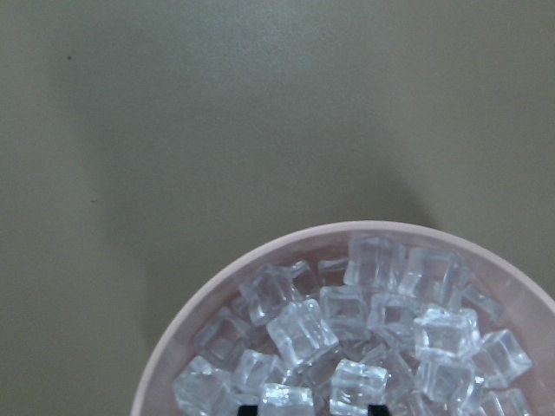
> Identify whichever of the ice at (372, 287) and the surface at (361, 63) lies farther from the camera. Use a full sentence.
Comparing how far the ice at (372, 287) and the surface at (361, 63) are from the camera, the farther is the surface at (361, 63).
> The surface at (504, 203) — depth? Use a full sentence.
The picture puts the surface at (504, 203) at a depth of 26 cm.
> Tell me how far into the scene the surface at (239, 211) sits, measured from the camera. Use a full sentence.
From where the picture was taken, the surface at (239, 211) is about 27 cm away.
